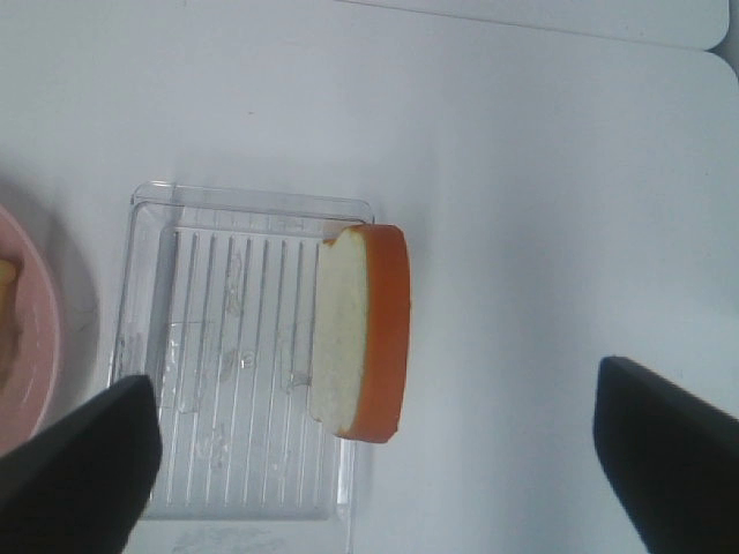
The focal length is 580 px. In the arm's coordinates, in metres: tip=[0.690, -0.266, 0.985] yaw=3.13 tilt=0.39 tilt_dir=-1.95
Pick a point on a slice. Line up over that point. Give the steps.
Slice: at (363, 294)
Going straight down, the gripper lands at: (301, 302)
Offset right in the picture ≈ 0.019 m
Offset up in the picture ≈ 0.014 m
Picture right, in the arm's axes = (cos(yaw), sin(yaw)) = (cos(3.13), sin(3.13)) = (-1.000, 0.012)
Picture up, in the arm's axes = (-sin(yaw), cos(yaw)) = (-0.012, -1.000)
Move = offset right × picture right + offset up × picture up = 0.019 × (-1.000, 0.012) + 0.014 × (-0.012, -1.000) = (-0.019, -0.014) m
Goal = tip + move = (0.690, -0.266) + (-0.019, -0.014) = (0.671, -0.280) m
Length of the move = √((-0.019)² + (-0.014)²) = 0.024 m
Already lined up (within 0.02 m)? 0.024 ≥ 0.02, so no
